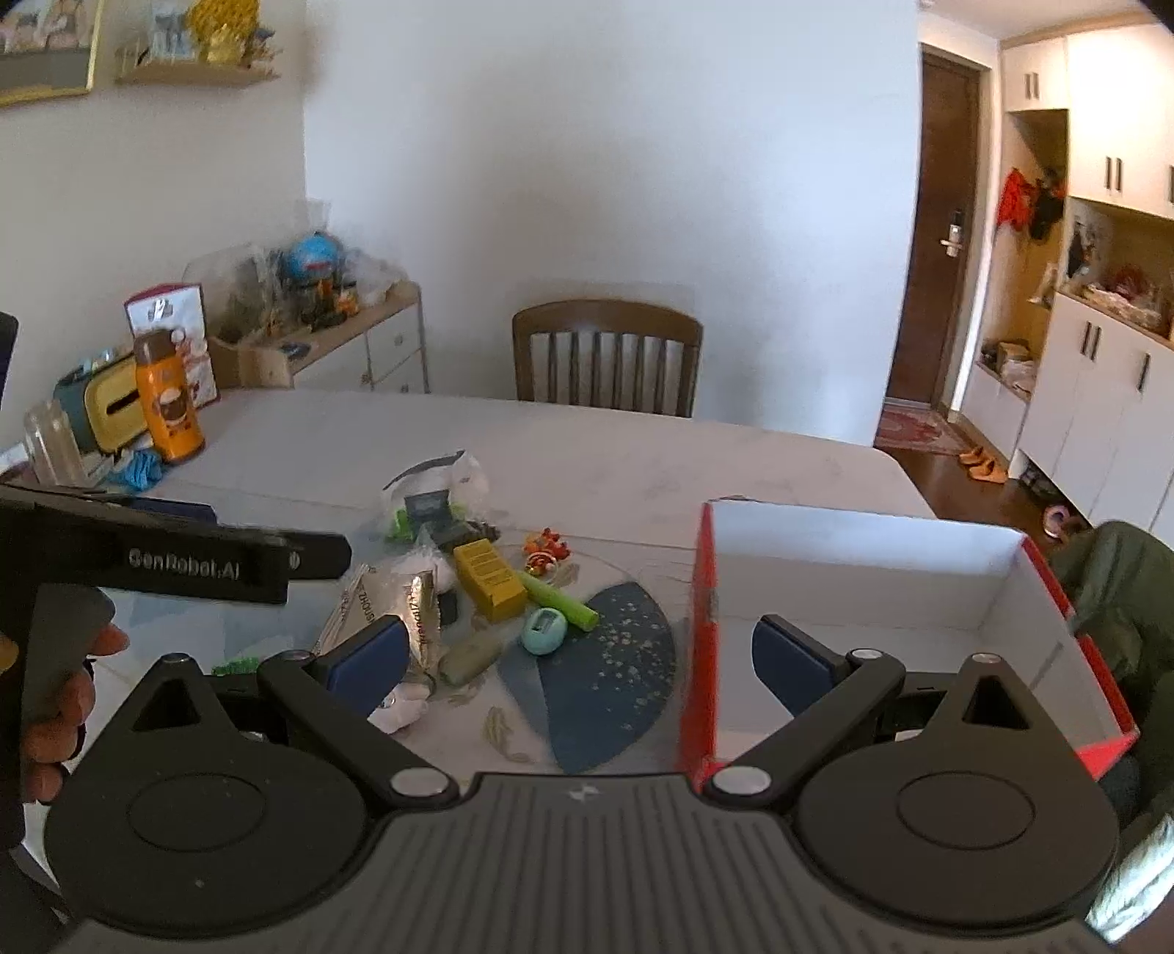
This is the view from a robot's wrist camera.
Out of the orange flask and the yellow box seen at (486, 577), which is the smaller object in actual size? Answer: yellow box
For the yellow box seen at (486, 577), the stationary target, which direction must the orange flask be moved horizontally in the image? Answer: right
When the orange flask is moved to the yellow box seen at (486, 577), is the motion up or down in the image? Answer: down
